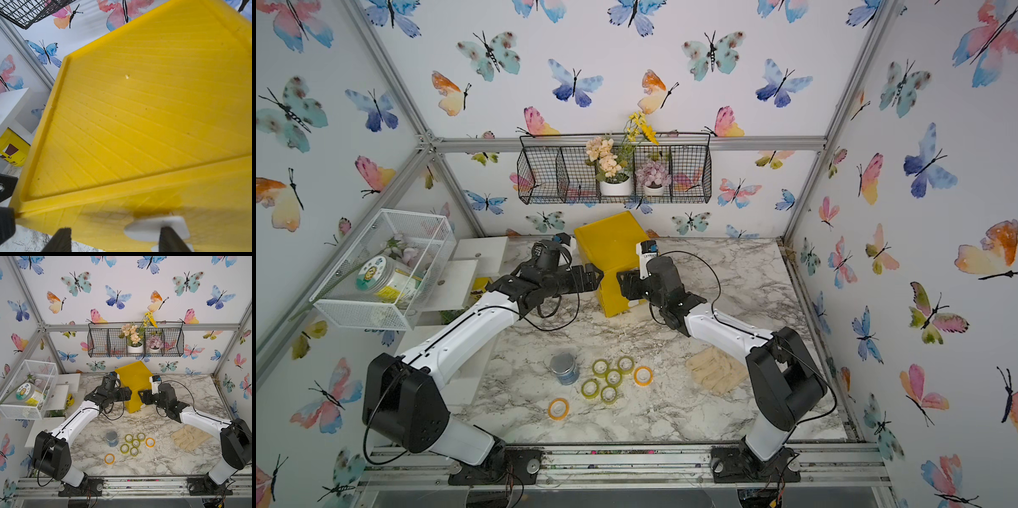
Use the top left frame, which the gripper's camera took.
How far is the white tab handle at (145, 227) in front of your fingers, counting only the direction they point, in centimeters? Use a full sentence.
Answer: Along the gripper's pointing direction, the white tab handle at (145, 227) lies ahead of the fingertips by 0.7 centimeters.
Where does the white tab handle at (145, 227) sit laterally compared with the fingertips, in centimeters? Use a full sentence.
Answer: With respect to the gripper tips, the lateral displacement of the white tab handle at (145, 227) is 2.0 centimeters to the right.
